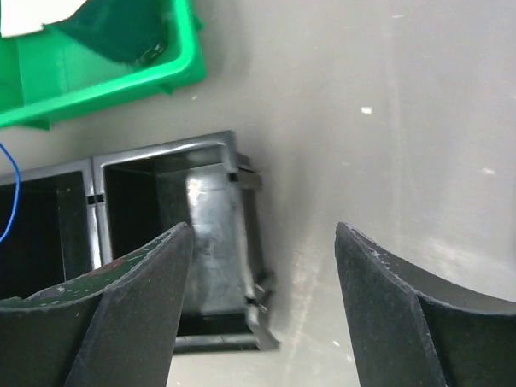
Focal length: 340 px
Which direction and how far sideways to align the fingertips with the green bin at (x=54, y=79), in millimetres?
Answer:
240 to the left
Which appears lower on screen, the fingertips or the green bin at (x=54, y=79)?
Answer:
the fingertips
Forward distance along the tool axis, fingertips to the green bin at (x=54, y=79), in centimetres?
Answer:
25.0
